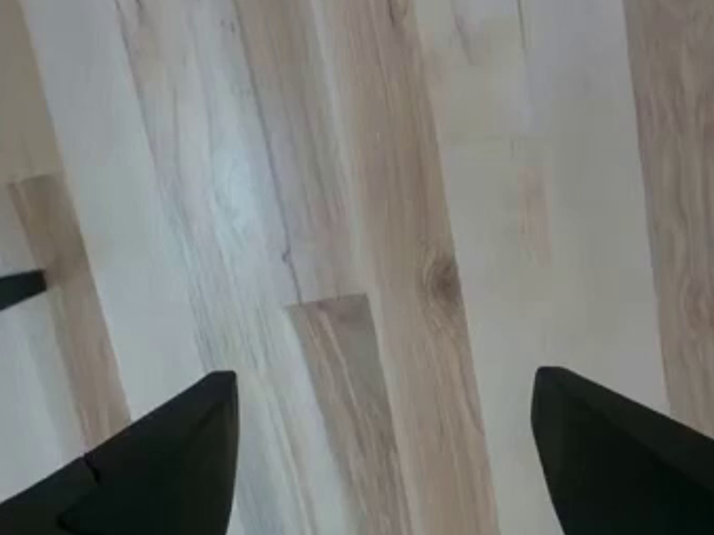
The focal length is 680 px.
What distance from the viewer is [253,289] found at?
0.330 meters

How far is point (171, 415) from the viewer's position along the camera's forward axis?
0.085 meters

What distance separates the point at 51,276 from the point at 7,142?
0.224 ft

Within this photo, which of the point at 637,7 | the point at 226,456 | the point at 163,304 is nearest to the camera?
the point at 226,456

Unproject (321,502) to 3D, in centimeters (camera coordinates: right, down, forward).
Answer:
(-1.9, 12.2, 35.2)

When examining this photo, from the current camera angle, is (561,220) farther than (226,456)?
Yes

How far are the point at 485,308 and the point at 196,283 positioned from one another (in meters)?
0.140

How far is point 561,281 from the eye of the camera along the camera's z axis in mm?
325

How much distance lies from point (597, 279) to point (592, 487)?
252 millimetres

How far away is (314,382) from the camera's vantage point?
13.33 inches

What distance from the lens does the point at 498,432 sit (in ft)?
1.120

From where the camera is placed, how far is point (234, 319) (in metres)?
0.333

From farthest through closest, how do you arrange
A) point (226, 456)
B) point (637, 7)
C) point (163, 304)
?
point (163, 304)
point (637, 7)
point (226, 456)

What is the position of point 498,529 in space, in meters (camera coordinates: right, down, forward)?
(0.072, 0.136, 0.352)

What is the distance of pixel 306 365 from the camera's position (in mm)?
337

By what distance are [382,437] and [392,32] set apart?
0.193 metres

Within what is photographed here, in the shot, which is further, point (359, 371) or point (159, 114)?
point (359, 371)

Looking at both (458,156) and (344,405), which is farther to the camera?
(344,405)

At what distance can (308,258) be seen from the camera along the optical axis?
326mm

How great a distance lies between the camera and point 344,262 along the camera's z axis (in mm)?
326

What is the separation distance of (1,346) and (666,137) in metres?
0.337

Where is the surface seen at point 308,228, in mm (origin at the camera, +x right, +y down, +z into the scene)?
(-23, -18, 324)

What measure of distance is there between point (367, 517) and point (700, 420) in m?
0.172
